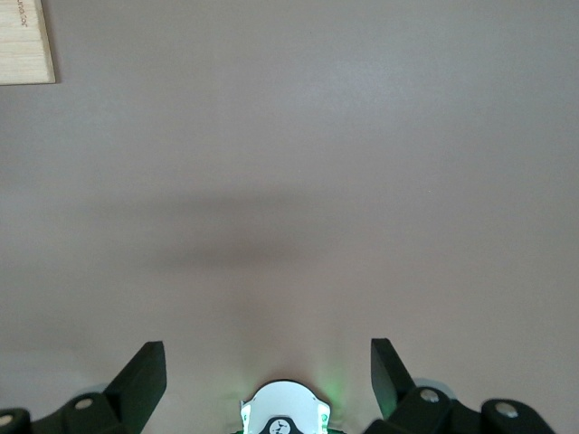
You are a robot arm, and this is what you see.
(1) Is the gap between the camera and the point at (175, 98) smaller than 30 centimeters?
Options: Yes | No
Solution: No
(2) Is the gap between the camera and the point at (156, 344) smaller than 35 centimeters?
Options: Yes | No
Solution: Yes
(3) Is the gap between the camera and the point at (336, 252) smaller than 30 centimeters?
Options: No | Yes
Solution: No
(4) Is the gap between the camera and the point at (553, 259) smaller than 27 centimeters?
Options: No | Yes
Solution: No
(5) Is the gap between the camera and the point at (559, 291) smaller than 27 centimeters?
Options: Yes | No
Solution: No
(6) Is the gap between the camera and the point at (231, 62) smaller than 30 centimeters?
Options: No | Yes
Solution: No
(7) Let me check the distance from the point at (559, 291) to the point at (501, 127).
Options: 67 centimeters | 17 centimeters | 34 centimeters | 134 centimeters
Solution: 34 centimeters
